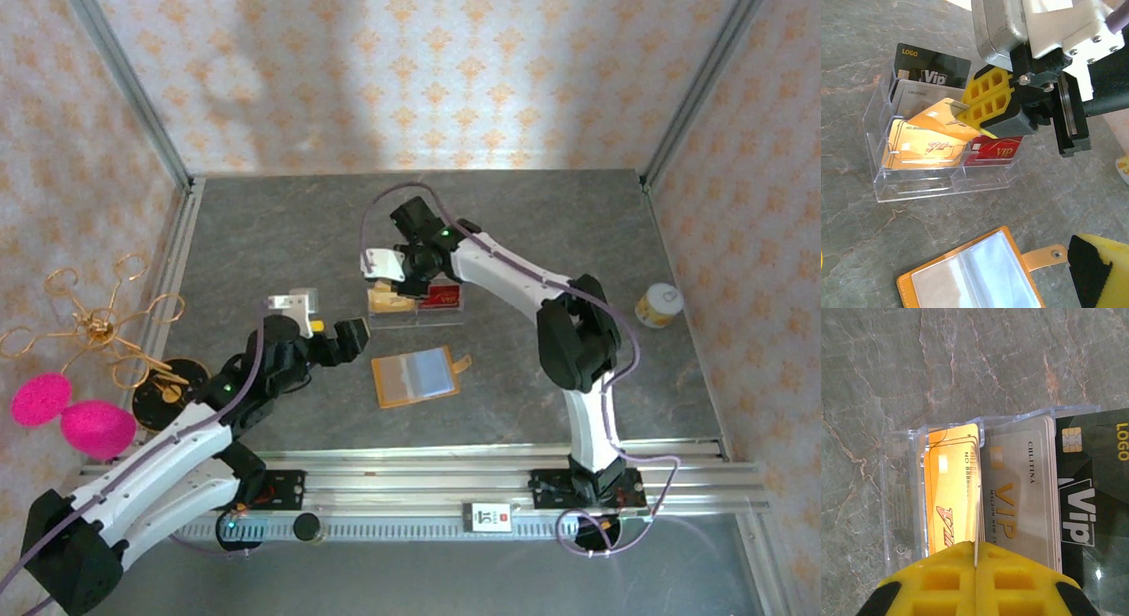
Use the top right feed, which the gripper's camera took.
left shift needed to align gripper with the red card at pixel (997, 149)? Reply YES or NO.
NO
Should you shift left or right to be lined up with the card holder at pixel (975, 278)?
From what I can see, right.
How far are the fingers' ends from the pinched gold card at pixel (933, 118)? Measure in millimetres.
149 millimetres away.
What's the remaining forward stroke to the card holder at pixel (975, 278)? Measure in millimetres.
Something like 113 millimetres.
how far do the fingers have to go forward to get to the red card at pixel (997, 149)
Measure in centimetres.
Approximately 22.5 centimetres.
